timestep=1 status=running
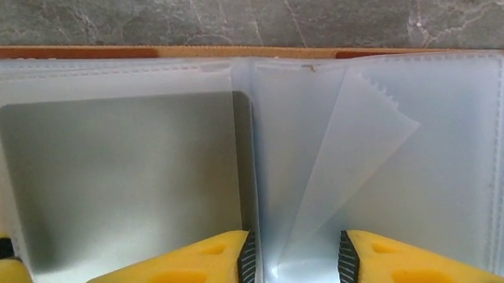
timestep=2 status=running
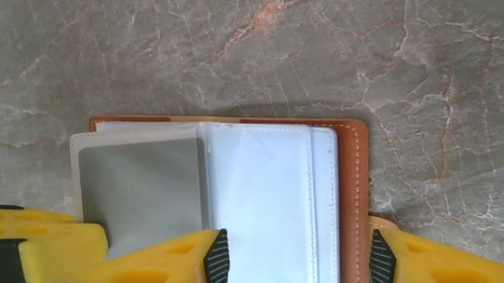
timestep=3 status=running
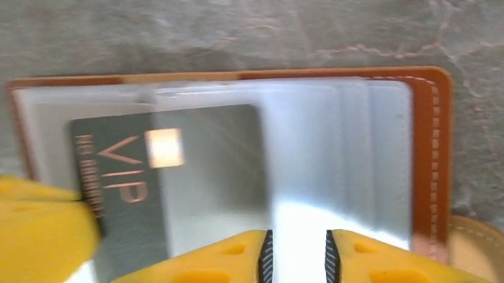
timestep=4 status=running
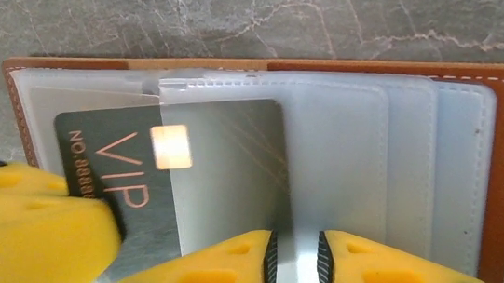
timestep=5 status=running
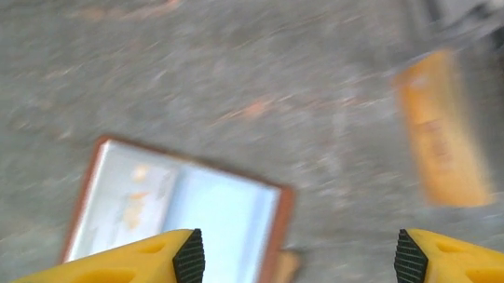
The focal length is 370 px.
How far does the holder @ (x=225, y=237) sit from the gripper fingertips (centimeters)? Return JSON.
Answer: {"result_cm": 16.9}
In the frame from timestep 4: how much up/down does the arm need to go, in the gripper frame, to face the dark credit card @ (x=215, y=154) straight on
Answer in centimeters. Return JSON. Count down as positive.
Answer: {"down_cm": -2.6}
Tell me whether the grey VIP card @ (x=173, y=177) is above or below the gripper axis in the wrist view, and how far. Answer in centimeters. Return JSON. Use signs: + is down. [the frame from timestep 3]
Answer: {"down_cm": -0.6}
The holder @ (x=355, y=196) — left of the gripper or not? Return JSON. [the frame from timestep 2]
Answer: {"result": false}
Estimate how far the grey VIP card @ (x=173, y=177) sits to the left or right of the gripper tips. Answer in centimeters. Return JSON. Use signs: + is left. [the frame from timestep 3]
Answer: {"left_cm": 3.8}
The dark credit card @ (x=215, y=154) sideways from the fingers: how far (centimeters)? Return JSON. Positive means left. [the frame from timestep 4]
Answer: {"left_cm": 2.0}
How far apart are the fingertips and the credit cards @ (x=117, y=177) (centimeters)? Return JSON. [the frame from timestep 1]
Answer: {"result_cm": 4.8}
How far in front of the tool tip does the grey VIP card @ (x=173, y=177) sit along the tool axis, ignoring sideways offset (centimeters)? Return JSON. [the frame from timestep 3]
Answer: {"result_cm": 2.1}
